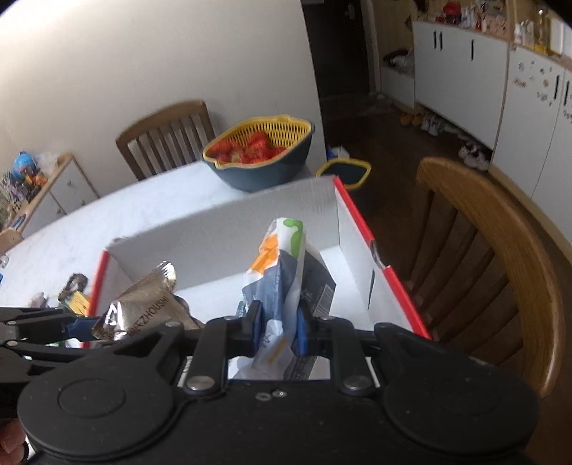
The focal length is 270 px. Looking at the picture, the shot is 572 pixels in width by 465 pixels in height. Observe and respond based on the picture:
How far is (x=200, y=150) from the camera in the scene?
115.2 centimetres

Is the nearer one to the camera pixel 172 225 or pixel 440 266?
pixel 172 225

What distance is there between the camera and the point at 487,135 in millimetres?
1306

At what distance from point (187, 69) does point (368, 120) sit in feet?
5.90

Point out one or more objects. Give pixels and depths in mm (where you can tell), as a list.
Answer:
- box [221,229]: 289 mm
- silver bag [143,307]: 169 mm
- wooden chair [493,257]

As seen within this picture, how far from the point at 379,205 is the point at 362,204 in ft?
0.33

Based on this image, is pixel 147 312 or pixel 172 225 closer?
pixel 147 312

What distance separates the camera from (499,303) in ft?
2.78

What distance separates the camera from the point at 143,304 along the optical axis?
171 millimetres

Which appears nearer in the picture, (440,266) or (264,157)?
(264,157)

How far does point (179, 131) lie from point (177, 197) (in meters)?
0.78

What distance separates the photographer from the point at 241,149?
449mm

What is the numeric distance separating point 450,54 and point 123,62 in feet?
6.78

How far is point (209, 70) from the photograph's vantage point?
965 millimetres

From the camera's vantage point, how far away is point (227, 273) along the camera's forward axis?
33.7 cm

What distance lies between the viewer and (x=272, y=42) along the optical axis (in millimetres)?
929

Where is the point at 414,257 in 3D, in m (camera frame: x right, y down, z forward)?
(0.326, 0.031, 0.592)

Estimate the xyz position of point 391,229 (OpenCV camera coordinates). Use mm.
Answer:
(585, -81, 1318)
